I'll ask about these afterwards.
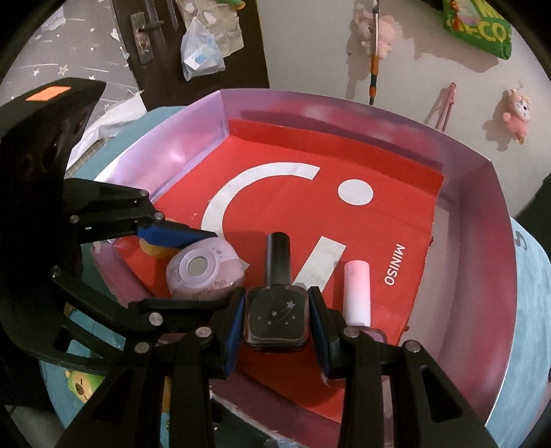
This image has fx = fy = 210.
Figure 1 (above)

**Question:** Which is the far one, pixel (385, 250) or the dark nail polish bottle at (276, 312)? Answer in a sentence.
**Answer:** Pixel (385, 250) lies farther out.

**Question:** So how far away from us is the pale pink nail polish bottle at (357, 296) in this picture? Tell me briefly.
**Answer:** About 112 millimetres from the camera.

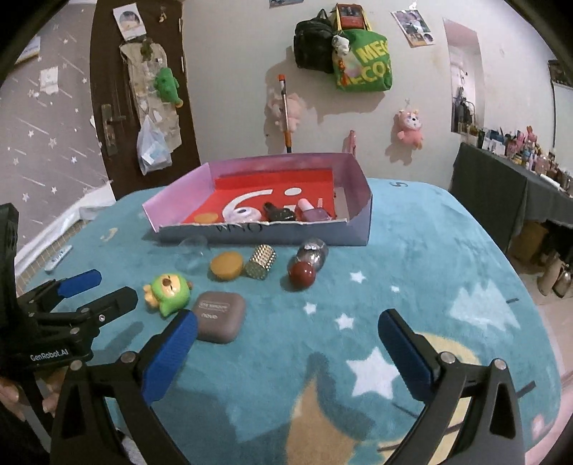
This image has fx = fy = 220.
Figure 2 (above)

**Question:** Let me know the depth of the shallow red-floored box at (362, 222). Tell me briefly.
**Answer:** Around 235 millimetres.

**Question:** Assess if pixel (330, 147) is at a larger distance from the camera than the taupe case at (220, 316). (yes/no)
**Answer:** Yes

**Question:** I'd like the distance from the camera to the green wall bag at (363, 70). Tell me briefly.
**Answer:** 791 millimetres from the camera.

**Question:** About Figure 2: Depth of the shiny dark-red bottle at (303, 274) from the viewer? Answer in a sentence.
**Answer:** It's 202 millimetres away.

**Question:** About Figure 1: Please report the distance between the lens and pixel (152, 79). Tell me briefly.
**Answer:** Looks like 547 millimetres.

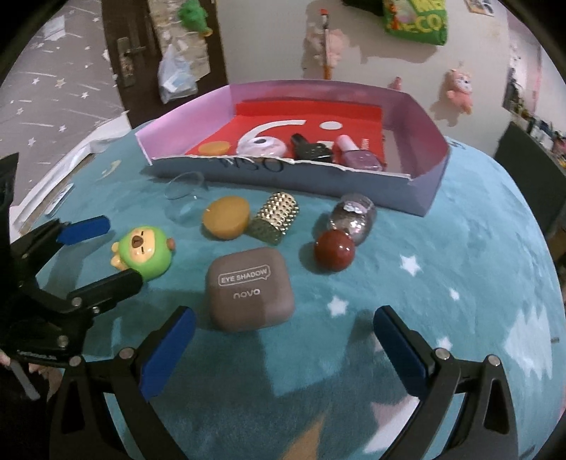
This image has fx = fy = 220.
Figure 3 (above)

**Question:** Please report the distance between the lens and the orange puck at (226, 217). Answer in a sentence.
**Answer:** The orange puck at (226, 217) sits about 154 millimetres away.

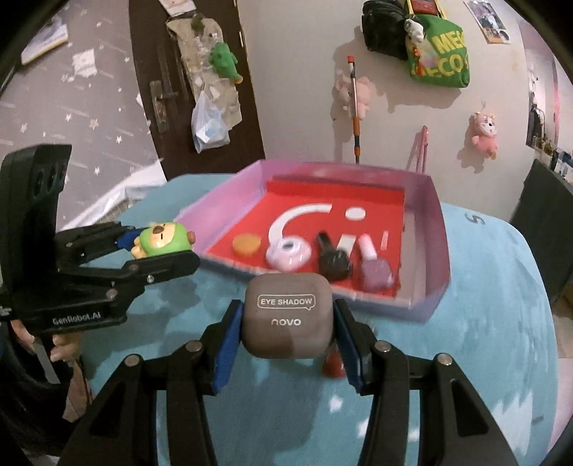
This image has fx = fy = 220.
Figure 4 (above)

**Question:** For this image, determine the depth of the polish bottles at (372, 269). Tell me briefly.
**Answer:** Close to 218 millimetres.

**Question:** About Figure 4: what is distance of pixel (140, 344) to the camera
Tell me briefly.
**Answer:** 202 millimetres from the camera.

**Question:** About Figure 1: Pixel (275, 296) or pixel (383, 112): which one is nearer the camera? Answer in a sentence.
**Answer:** I'd say pixel (275, 296).

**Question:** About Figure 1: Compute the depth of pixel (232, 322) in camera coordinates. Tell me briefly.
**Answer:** Depth: 86 millimetres.

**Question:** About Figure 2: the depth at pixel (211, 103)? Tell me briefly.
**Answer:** Approximately 1168 millimetres.

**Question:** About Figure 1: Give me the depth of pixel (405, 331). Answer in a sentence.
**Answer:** The depth is 112 millimetres.

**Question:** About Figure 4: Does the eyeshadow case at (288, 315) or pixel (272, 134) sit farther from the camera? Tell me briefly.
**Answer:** Probably pixel (272, 134).

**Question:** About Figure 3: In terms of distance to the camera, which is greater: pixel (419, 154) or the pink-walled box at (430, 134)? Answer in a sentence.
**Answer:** My answer is pixel (419, 154).

